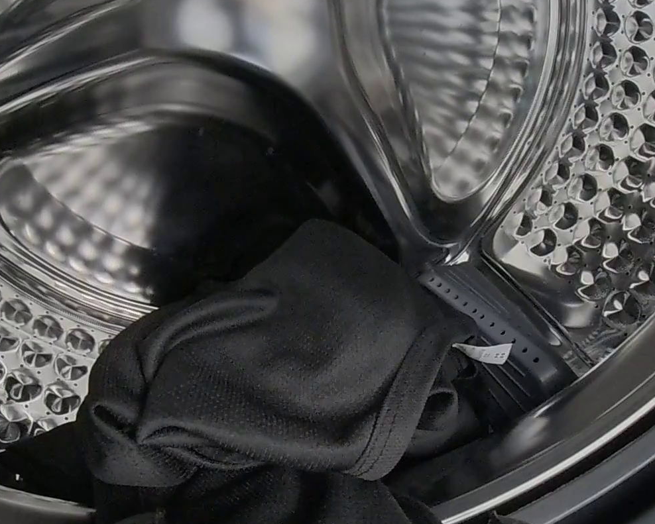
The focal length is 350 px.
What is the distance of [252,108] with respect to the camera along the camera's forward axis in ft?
0.695

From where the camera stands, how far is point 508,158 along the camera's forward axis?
0.940 ft

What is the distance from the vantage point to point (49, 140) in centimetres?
18.8

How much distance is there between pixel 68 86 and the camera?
171mm

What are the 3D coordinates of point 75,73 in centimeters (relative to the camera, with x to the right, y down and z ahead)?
(-14.1, -11.8, 16.7)

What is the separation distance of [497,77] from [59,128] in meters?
0.313

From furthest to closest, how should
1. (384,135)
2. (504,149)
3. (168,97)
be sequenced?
(504,149)
(384,135)
(168,97)

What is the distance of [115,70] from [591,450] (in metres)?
0.285

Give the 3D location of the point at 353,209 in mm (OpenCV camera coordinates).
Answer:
(20, -41, 272)

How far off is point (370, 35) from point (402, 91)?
4.4cm

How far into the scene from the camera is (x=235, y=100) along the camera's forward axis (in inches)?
8.11

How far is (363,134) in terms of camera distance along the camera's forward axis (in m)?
0.235

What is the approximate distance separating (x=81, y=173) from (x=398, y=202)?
0.230 metres

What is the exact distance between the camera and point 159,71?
183 mm

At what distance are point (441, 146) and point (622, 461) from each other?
243mm

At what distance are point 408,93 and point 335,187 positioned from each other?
0.083m

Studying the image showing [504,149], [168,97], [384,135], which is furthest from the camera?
[504,149]

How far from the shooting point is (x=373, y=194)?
0.263 meters

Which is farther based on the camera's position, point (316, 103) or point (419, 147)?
point (419, 147)

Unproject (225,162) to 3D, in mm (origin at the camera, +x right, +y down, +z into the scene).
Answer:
(-69, -70, 235)

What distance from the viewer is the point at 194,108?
0.205m

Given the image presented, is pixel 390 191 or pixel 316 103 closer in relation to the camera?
pixel 316 103

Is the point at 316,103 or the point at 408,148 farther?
the point at 408,148
